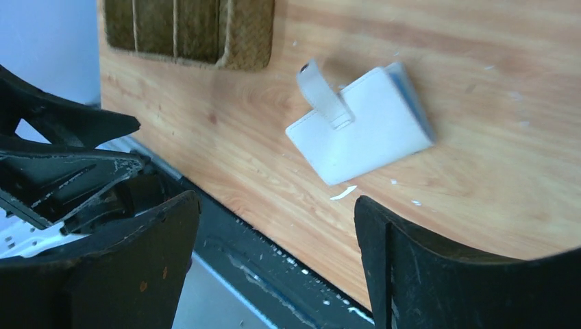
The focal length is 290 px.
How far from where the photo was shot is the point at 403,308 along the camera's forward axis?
0.279 feet

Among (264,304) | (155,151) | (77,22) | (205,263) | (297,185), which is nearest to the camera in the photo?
(297,185)

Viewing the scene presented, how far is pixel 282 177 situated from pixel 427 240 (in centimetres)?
27.0

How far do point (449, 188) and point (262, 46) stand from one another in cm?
22.4

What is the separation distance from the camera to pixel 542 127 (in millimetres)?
199

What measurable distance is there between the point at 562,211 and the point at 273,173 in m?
0.260

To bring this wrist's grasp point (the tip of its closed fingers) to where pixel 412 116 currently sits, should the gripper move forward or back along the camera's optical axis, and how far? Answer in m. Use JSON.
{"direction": "forward", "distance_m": 0.074}

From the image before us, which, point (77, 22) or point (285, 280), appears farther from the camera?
point (77, 22)

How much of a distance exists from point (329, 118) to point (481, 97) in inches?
4.49

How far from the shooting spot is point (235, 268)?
438 mm

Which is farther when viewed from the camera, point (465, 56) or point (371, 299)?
point (465, 56)

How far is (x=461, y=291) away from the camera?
0.186 feet

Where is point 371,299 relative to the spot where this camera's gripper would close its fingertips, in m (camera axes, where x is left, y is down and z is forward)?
(-0.040, 0.037, -0.032)

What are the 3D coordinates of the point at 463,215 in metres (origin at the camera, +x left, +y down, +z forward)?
(-0.145, 0.043, 0.240)

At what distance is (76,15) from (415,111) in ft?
2.146

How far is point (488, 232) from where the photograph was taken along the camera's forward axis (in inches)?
9.14

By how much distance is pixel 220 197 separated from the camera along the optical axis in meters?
0.431

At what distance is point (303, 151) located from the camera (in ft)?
0.934

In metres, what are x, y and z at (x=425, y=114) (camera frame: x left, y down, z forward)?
(-0.114, -0.040, 0.241)

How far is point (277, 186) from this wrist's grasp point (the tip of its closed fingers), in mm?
209

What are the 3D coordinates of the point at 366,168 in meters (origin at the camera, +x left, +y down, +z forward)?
(-0.072, 0.006, 0.268)

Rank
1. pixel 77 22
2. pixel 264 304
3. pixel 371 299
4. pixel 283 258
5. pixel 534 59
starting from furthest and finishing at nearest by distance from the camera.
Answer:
pixel 77 22 > pixel 264 304 > pixel 283 258 > pixel 534 59 > pixel 371 299

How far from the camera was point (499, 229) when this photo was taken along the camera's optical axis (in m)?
0.227

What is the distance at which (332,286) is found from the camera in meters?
0.341

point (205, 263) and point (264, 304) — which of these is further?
point (205, 263)

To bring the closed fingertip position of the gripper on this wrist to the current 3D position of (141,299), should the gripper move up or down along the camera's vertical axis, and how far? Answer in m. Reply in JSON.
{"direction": "down", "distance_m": 0.024}

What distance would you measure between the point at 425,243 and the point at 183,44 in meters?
0.328
